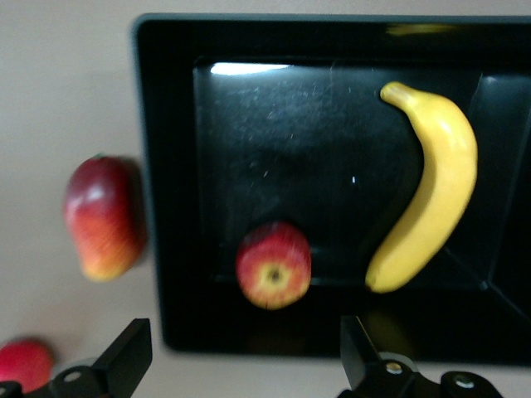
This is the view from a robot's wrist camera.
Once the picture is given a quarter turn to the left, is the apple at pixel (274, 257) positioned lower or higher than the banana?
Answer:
lower
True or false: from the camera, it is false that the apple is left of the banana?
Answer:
false
